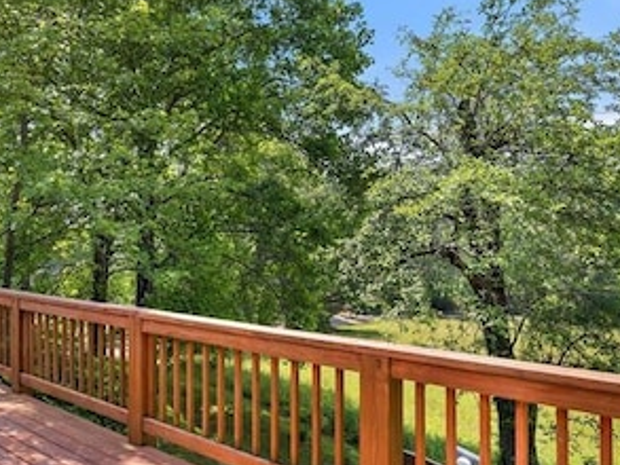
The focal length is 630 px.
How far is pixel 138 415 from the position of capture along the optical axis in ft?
12.1

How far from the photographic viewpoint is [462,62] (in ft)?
23.2

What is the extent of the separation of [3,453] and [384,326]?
4.04m

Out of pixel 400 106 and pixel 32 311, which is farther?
pixel 400 106

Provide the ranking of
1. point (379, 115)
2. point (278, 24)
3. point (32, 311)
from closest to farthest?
point (32, 311)
point (379, 115)
point (278, 24)

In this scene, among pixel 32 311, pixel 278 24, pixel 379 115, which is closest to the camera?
pixel 32 311

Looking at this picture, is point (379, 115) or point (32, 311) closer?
point (32, 311)

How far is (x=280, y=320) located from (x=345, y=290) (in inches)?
74.5

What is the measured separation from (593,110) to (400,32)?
234cm

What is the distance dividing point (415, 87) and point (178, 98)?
3.06 meters

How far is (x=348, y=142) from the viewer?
8572mm

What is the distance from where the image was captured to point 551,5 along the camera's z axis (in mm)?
7306

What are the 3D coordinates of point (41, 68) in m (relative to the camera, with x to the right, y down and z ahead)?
(-3.14, -1.92, 6.97)

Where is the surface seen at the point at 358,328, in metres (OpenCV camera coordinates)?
(0.48, 1.04, 6.95)

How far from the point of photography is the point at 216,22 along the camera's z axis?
302 inches

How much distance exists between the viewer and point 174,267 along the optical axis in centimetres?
733

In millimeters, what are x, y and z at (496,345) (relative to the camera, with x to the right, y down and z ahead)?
(1809, 1138, 6716)

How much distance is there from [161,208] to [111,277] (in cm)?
182

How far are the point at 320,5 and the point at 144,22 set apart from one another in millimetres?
3440

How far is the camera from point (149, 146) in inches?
310

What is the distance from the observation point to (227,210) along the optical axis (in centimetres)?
850

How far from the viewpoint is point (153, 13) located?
24.3 feet
